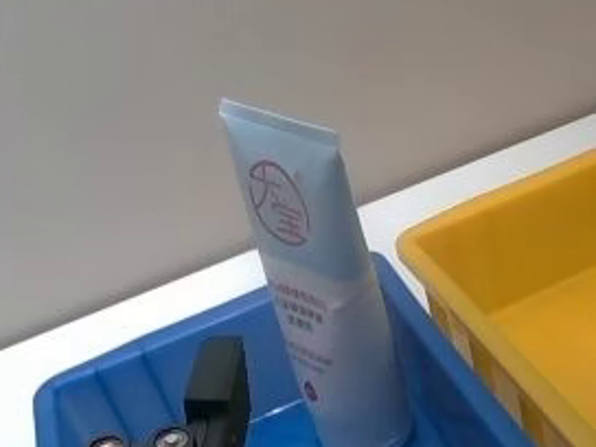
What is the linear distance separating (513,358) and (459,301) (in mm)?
43

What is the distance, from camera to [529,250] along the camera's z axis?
449 millimetres

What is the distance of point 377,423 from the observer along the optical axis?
380 mm

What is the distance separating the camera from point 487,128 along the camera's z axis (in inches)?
24.24

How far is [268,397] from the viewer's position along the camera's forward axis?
44.6 centimetres

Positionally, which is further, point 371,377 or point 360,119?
point 360,119

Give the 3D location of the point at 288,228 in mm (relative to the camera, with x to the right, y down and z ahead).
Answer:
(-3, 2, 333)

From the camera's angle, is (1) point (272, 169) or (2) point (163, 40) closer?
(1) point (272, 169)

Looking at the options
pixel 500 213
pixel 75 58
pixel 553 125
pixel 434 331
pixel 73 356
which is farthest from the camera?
pixel 553 125

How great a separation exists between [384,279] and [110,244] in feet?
0.723

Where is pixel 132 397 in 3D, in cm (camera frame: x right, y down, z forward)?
(-7.9, 8.5, 42.7)

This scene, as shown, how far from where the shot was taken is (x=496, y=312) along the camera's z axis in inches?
17.85

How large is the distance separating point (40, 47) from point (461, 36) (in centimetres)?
26.2

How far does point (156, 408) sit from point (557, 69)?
0.376 metres

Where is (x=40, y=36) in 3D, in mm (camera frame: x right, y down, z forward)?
(-135, -99, 480)

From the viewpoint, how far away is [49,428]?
39.2 centimetres

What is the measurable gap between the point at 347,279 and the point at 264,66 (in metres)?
0.231

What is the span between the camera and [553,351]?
419 mm

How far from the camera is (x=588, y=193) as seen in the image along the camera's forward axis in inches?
17.71

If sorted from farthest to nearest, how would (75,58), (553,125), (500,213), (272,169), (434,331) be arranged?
(553,125), (75,58), (500,213), (434,331), (272,169)

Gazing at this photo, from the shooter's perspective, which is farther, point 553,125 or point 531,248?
point 553,125

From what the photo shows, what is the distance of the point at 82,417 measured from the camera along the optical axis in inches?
16.54

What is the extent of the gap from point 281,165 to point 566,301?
21.0cm
